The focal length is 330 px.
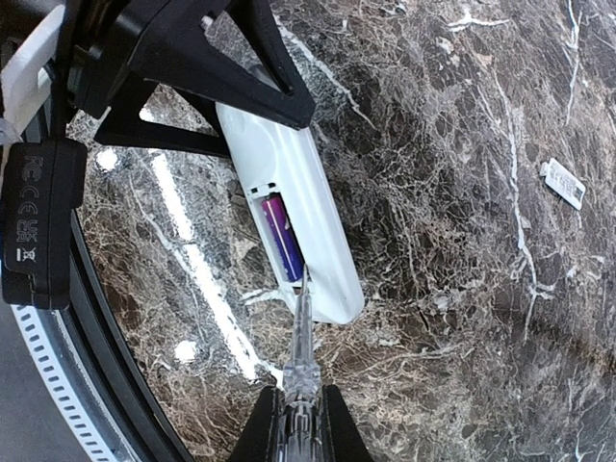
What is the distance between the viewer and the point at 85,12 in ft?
0.224

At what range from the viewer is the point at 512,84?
21.7 cm

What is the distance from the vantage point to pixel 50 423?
0.240 metres

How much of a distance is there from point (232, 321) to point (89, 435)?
21.1cm

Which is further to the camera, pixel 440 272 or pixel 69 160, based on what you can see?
pixel 440 272

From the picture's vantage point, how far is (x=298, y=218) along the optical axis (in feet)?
0.478

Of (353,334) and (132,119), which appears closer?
(132,119)

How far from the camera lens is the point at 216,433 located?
0.781 ft

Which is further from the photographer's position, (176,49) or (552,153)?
(552,153)

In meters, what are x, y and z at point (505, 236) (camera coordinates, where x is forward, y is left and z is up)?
(0.224, -0.162, -0.004)

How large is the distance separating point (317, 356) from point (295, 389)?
0.154 meters

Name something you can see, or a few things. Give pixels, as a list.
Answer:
- clear-handled screwdriver (300, 336)

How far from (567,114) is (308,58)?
23.7 cm

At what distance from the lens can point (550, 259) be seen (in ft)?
0.734

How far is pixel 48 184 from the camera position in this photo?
0.076 metres

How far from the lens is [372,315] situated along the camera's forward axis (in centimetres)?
23.0

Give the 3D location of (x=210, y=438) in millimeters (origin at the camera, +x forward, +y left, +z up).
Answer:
(238, 76, -177)

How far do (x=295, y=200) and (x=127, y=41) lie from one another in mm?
93
